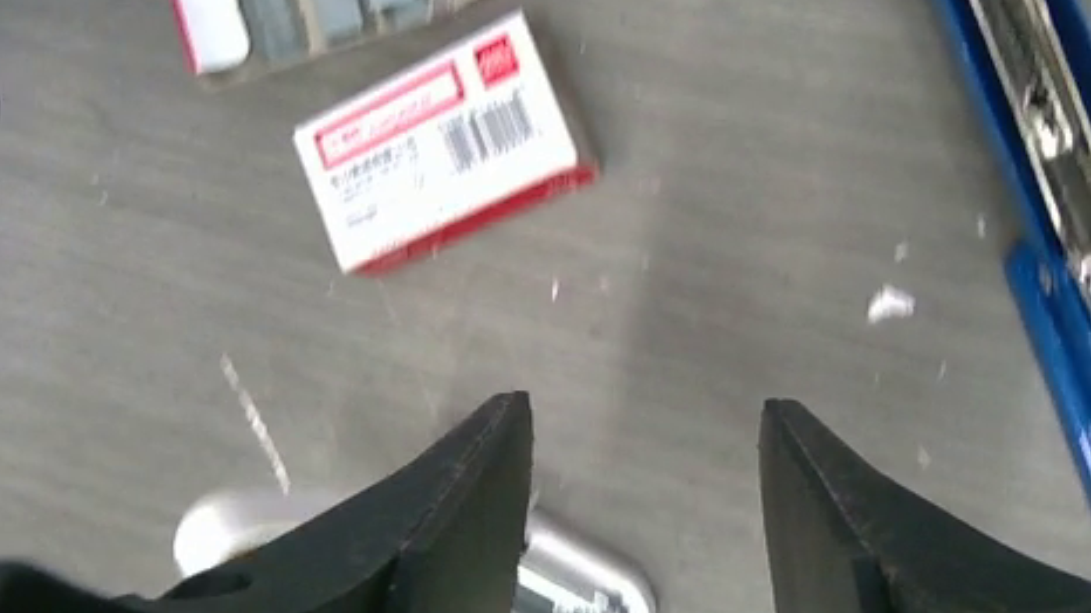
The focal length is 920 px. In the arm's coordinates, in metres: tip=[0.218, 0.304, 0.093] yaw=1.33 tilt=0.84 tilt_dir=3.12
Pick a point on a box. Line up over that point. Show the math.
Box: at (460, 143)
Where the gripper would land: (728, 361)
Gap right in the image: about -0.061 m
Gap up in the image: about 0.053 m
Image right, in the arm's axes = (cos(yaw), sin(yaw)) = (cos(1.33), sin(1.33)) = (0.238, 0.971)
Image up, in the arm's axes = (-sin(yaw), cos(yaw)) = (-0.971, 0.238)
Move = gap right * image right + gap up * image up = -0.061 * (0.238, 0.971) + 0.053 * (-0.971, 0.238) = (-0.066, -0.047) m
Goal = tip + move = (0.218, 0.304) + (-0.066, -0.047) = (0.152, 0.257) m
Distance to move = sqrt((-0.066)^2 + (-0.047)^2) = 0.081 m
Lined up before the move (within 0.02 m)? 0.081 >= 0.02, so no
